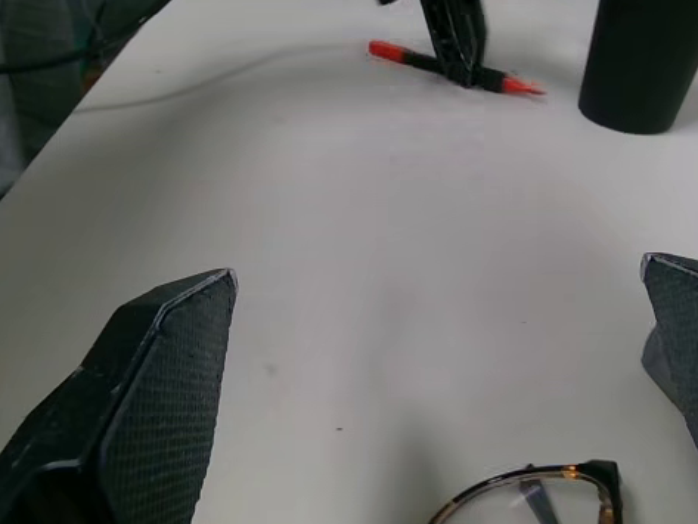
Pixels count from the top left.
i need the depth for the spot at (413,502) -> Roughly 15.7 cm from the viewpoint.
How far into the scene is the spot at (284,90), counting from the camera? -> Estimated at 37.8 cm.
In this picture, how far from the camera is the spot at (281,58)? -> It's about 42.5 cm away.
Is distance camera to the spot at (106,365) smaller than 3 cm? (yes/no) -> no
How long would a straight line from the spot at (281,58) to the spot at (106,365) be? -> Somewhere around 39.2 cm.
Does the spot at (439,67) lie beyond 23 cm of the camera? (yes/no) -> yes
